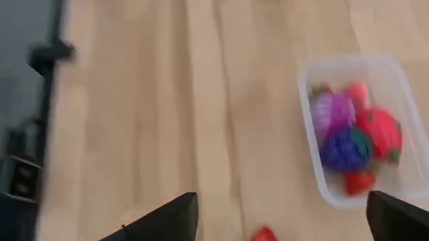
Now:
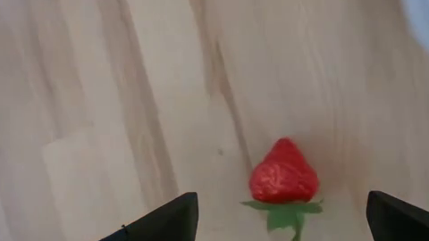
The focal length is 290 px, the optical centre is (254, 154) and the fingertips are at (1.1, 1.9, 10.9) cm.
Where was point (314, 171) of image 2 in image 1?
out of view
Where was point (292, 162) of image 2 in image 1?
[271, 234]
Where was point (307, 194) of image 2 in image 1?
out of view
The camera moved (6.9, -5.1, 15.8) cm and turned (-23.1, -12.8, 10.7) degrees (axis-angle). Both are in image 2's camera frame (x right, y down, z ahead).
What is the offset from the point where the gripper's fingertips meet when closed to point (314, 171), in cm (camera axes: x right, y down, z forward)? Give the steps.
Match in image 1: out of view, so can't triangulate
Depth by eye ≈ 13.7 cm
Right of the camera = (x - centre x) × depth / focal length = (314 - 254) × 13.7 / 290 = 2.8 cm
Down from the camera = (y - centre y) × depth / focal length = (171 - 154) × 13.7 / 290 = 0.8 cm
Offset = (right, down, depth) - fingertips = (2.8, 0.8, 13.7) - (1.1, 1.9, 10.9) = (1.7, -1.1, 2.8) cm
Would closing now pinch that exact spot? no
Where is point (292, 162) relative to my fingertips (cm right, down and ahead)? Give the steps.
Match in image 1: (271, 234)
Lens distortion: small
Without the rotation = (271, 234) rotated by (23.1, 12.8, -10.7) degrees = (341, 105)
Parallax in y = 105 - 162 = -57 px
Pixels from centre = 105 - 154 = -49 px
Depth = (focal length × move down - pixels from centre × move ahead) / parallax = (290 × (-5.1) - (-49) × 15.8) / (-57) = (-1479 - (-774.2)) / (-57) = -704.8 / (-57) = 12.4 cm
Right of the camera = (x - centre x) × depth / focal length = (292 - 254) × 12.4 / 290 = 1.6 cm
Down from the camera = (y - centre y) × depth / focal length = (162 - 154) × 12.4 / 290 = 0.3 cm
Offset = (right, down, depth) - fingertips = (1.6, 0.3, 12.4) - (1.1, 1.9, 10.9) = (0.5, -1.6, 1.5) cm
Would closing now pinch that exact spot? no
